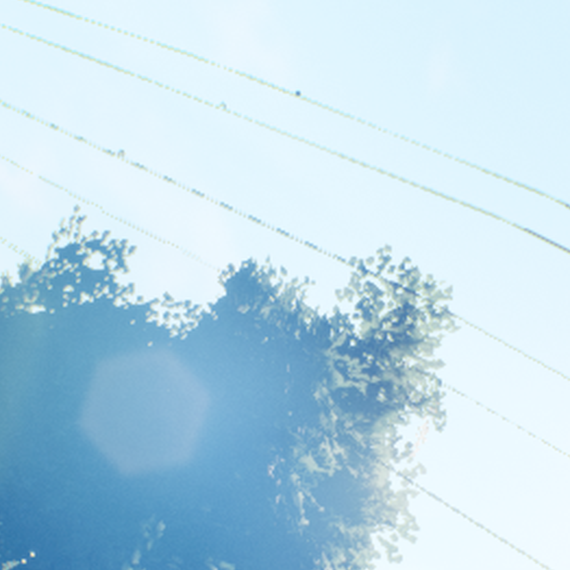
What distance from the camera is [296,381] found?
3147 centimetres

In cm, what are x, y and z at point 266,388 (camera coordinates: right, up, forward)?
(-84, -483, 3130)

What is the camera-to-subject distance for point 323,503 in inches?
1446

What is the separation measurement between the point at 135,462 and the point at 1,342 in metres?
13.9

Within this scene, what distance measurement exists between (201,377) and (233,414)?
2.47m

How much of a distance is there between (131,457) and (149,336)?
6225 millimetres

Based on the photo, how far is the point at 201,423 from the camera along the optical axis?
101 feet

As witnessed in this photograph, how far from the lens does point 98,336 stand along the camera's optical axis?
96.2 ft

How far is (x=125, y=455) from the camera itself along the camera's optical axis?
91.5ft

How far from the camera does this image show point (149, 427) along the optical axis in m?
29.1

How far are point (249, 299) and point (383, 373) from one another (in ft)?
27.7

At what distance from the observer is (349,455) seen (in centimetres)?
3558

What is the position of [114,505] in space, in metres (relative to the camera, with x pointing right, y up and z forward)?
(-7.08, -9.15, 27.57)

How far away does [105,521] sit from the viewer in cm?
2830

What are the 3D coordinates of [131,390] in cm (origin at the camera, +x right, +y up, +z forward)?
(-708, -504, 3200)

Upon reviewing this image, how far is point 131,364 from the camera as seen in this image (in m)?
31.5
